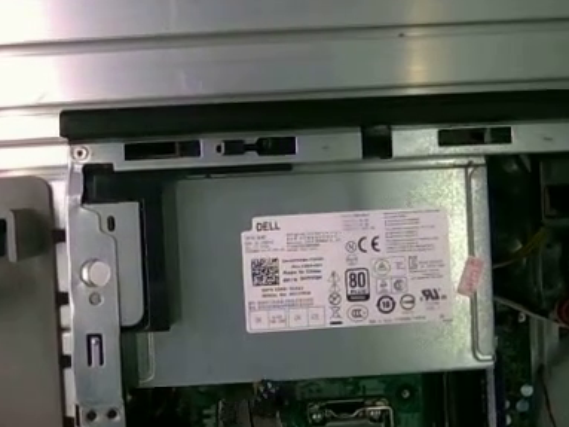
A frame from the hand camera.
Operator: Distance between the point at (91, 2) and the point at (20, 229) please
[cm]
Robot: 15.1
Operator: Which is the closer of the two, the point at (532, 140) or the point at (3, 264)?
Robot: point at (532, 140)
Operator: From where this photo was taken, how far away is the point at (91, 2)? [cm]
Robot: 35.6
